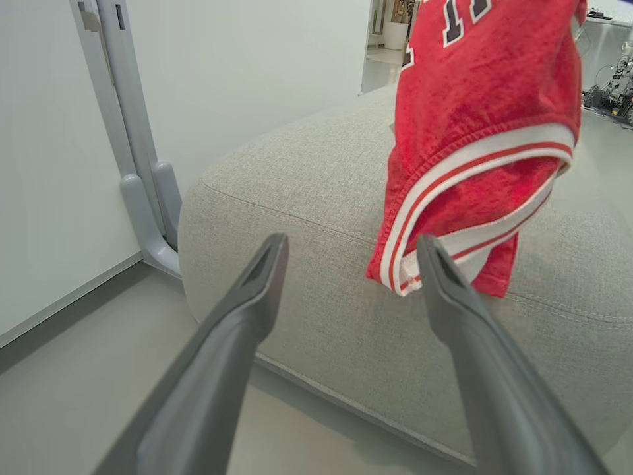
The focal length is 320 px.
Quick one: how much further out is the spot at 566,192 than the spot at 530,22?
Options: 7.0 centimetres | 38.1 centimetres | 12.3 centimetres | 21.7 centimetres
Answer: 21.7 centimetres
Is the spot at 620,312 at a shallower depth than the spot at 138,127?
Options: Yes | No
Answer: Yes
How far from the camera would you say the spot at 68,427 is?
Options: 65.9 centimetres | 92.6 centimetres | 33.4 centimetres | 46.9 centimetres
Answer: 46.9 centimetres
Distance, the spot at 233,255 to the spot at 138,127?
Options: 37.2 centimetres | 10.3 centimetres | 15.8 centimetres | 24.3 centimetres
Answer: 37.2 centimetres
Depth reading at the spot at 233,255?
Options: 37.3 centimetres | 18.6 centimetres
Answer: 37.3 centimetres
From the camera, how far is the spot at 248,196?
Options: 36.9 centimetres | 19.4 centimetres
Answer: 36.9 centimetres
